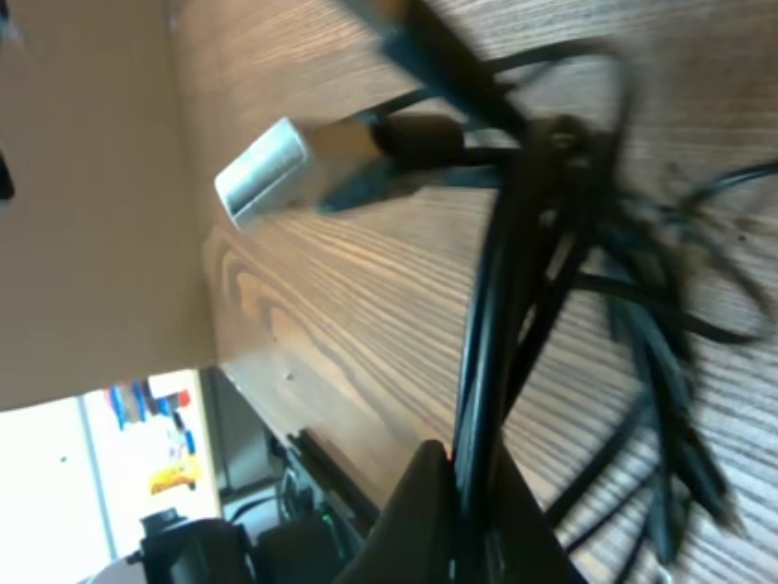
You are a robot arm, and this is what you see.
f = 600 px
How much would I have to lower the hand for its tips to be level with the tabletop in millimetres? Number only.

126

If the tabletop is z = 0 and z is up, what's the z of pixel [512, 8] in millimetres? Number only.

0

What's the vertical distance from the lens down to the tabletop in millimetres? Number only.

172

